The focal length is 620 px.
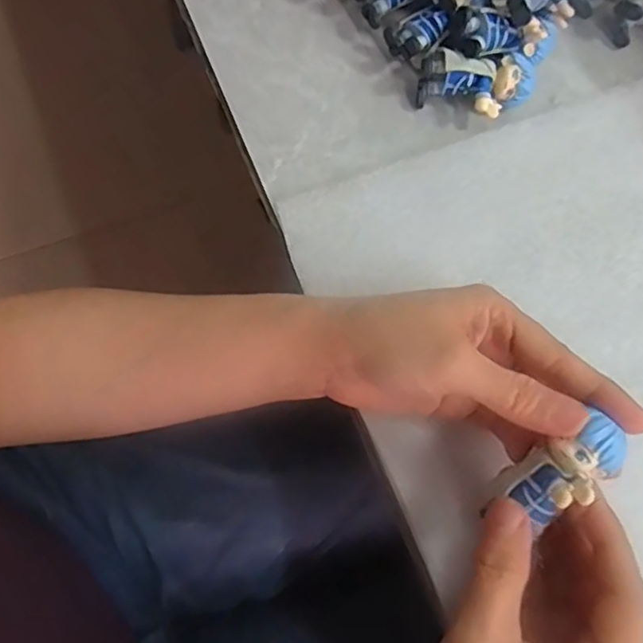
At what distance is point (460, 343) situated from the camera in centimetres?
25.1

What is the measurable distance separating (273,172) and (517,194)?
5.24 inches

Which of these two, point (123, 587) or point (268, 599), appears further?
point (268, 599)

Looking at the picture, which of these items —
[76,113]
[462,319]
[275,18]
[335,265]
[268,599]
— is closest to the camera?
[462,319]

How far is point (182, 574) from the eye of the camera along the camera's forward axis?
0.452 meters

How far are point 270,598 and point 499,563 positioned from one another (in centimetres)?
29.3

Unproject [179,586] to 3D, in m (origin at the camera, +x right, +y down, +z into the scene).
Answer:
(-0.103, 0.187, 0.452)

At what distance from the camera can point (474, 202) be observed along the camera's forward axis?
1.105 feet

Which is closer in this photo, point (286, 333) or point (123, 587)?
point (286, 333)

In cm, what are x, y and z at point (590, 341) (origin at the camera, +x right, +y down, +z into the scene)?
(13.4, 0.8, 32.9)

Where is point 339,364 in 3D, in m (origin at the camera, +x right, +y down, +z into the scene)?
(0.007, 0.017, 0.271)

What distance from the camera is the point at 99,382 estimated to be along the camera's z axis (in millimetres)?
291

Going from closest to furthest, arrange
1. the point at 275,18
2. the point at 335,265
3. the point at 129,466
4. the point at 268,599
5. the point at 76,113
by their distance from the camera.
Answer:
the point at 335,265
the point at 275,18
the point at 129,466
the point at 268,599
the point at 76,113

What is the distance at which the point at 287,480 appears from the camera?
0.458m

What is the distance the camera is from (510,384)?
0.251 m

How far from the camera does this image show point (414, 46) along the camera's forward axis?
13.39 inches

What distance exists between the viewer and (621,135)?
35.3 cm

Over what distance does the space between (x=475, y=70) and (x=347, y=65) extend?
0.073 m

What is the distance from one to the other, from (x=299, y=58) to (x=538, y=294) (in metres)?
0.189

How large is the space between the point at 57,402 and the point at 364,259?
16.9cm

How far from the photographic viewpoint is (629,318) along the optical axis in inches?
13.16

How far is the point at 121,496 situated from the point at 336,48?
0.331m
